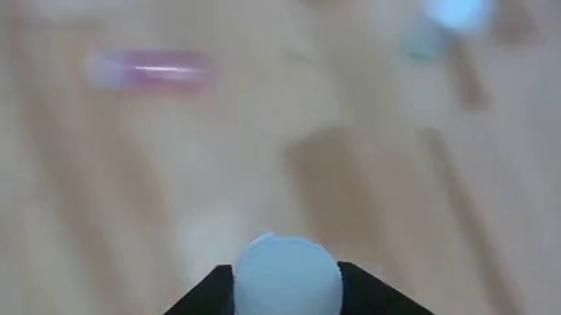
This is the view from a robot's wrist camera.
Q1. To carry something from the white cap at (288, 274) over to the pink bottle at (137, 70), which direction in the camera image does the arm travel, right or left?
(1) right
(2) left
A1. (2)

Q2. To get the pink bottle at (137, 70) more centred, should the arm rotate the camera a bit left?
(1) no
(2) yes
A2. (2)

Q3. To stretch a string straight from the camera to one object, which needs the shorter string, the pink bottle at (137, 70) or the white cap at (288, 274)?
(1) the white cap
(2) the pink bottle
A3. (1)

